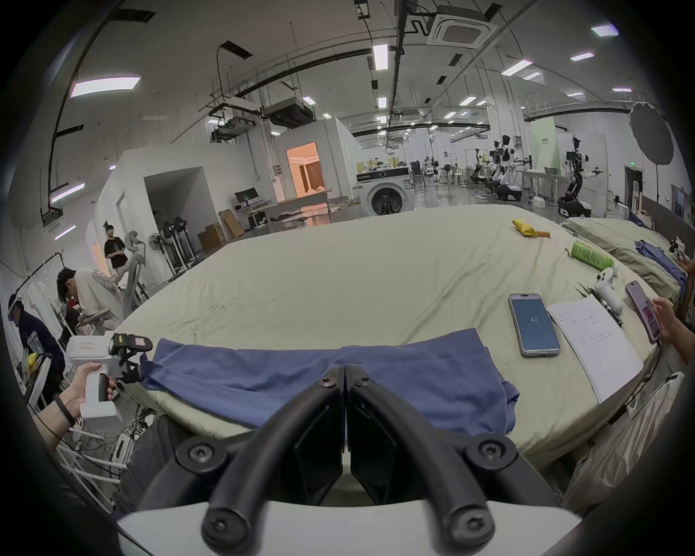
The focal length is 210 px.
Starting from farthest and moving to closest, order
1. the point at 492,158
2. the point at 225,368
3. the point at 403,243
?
the point at 492,158
the point at 403,243
the point at 225,368

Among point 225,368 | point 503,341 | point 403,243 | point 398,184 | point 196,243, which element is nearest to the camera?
point 503,341

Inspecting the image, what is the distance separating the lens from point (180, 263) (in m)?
3.957

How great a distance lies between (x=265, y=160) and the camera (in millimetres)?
5827

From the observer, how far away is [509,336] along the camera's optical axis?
0.258 metres

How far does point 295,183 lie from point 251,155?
197.4 cm

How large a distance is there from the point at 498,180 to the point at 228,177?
7485mm

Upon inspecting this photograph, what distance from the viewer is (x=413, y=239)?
0.699 metres

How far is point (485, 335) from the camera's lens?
277mm

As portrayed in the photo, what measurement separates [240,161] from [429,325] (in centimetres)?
760.7

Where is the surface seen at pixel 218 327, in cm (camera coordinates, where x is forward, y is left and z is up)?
(44.5, 32.8, -12.4)

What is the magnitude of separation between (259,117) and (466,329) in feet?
25.455

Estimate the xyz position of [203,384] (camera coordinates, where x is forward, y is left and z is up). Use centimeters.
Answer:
(28.3, 26.3, -19.3)

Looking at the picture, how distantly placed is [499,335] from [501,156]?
5533 millimetres

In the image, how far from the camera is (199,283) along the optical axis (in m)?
0.749

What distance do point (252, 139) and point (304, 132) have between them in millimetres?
1828

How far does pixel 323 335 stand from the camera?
0.371 m

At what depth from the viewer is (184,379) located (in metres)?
0.291

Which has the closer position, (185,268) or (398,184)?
(398,184)

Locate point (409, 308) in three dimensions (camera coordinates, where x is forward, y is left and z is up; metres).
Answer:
(0.385, -0.121, -0.059)

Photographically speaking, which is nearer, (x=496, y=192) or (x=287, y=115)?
(x=496, y=192)

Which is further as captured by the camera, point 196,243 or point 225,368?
point 196,243

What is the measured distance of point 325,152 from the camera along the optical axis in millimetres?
6196
